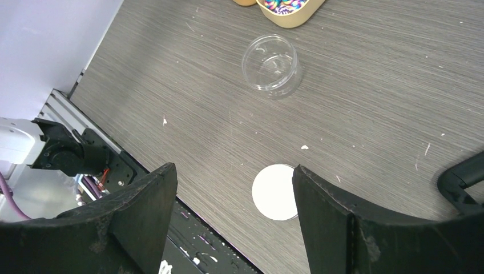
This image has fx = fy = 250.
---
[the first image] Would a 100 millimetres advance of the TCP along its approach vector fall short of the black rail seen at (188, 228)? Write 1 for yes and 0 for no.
0
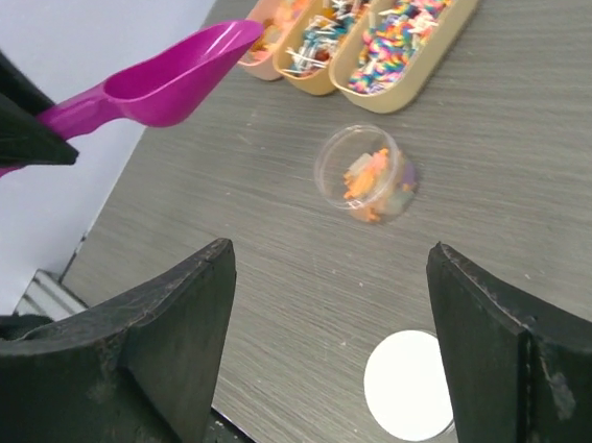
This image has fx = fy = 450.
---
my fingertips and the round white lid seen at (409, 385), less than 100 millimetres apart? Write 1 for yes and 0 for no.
0
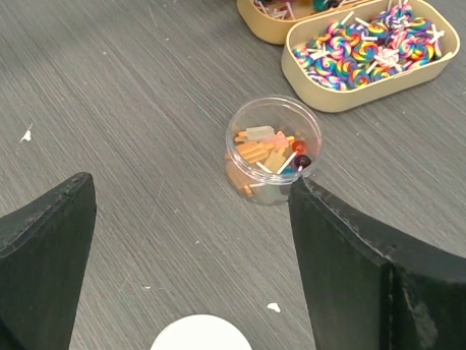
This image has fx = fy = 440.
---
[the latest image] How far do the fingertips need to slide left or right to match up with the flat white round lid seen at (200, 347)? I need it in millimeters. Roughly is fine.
It comes to 4 millimetres to the right.
